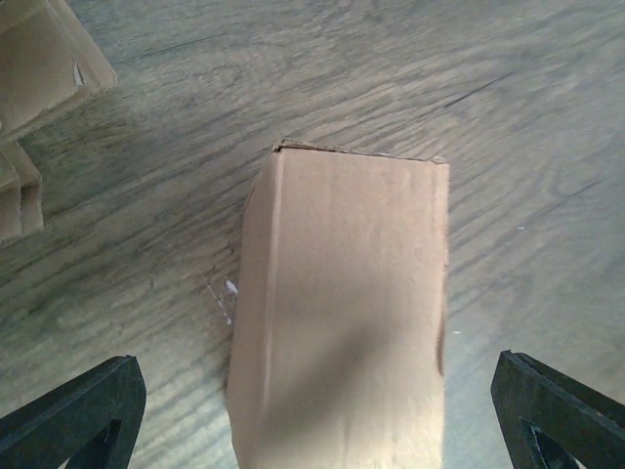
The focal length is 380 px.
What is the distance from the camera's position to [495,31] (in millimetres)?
291

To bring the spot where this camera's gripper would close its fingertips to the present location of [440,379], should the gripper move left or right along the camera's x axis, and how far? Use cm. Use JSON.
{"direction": "right", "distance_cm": 4.0}

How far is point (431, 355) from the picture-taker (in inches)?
4.88

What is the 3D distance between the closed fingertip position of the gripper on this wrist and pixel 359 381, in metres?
0.027

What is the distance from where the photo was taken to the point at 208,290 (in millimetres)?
208

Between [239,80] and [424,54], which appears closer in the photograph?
[239,80]

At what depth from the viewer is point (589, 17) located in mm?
321

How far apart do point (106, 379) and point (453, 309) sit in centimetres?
21.5

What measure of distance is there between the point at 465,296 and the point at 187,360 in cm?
17.5

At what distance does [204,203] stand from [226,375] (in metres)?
0.094

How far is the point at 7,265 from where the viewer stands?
0.184 meters

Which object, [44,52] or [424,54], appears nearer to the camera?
[44,52]

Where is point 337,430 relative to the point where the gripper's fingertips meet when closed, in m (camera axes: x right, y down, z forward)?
(0.006, 0.022, 0.018)

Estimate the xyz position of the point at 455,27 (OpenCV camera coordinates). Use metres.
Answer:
(0.103, -0.155, 0.280)

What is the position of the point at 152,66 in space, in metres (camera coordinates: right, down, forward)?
(-0.093, -0.097, 0.216)

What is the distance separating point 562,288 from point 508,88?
154 mm

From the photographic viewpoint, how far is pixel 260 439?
0.351ft

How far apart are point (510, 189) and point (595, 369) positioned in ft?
0.470

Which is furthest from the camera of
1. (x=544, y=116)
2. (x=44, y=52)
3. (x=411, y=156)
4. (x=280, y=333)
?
(x=544, y=116)

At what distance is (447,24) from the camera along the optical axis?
0.914 feet

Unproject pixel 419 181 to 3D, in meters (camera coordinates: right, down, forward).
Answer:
(0.035, -0.019, 0.131)

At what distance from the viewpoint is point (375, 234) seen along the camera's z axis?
0.410 ft

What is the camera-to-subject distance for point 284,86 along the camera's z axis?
237mm

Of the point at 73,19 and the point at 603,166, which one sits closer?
the point at 73,19

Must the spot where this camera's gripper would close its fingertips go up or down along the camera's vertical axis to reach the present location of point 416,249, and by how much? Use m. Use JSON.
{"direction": "up", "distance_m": 0.031}

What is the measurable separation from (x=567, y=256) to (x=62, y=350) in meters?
0.326

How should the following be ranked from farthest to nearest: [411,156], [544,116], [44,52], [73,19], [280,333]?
[544,116] → [411,156] → [73,19] → [44,52] → [280,333]
